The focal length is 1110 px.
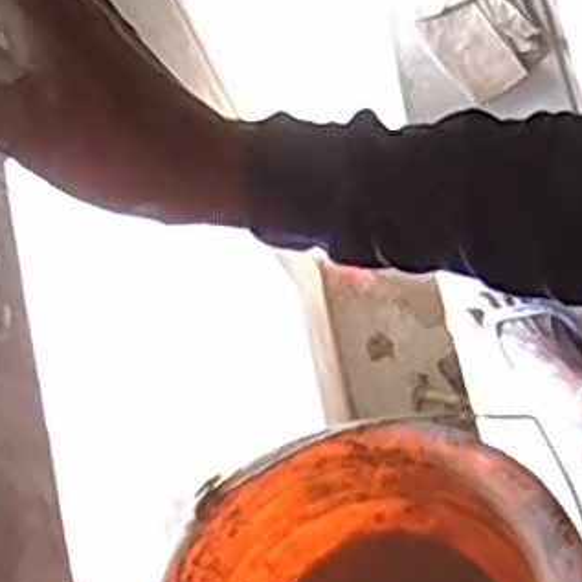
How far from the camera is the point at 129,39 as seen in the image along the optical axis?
44.7 centimetres

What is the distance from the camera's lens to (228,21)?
268.8cm

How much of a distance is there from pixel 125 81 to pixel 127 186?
0.127 feet

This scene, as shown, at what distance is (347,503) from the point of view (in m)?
0.681

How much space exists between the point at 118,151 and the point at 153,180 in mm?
17

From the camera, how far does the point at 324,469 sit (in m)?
0.653

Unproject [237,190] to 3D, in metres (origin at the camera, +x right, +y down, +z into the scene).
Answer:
(-0.019, -0.039, 0.434)

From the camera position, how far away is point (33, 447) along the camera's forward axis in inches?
21.44

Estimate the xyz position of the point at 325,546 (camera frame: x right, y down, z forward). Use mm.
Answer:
(23, 161, 695)

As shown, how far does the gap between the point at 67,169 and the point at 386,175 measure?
4.68 inches

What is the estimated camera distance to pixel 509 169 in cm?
39.9

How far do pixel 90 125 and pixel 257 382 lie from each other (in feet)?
4.866

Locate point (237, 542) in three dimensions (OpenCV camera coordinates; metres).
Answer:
(-0.030, 0.147, 0.651)

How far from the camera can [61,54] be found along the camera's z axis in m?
0.420

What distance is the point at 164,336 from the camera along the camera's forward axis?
6.208ft

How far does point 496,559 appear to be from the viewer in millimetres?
668
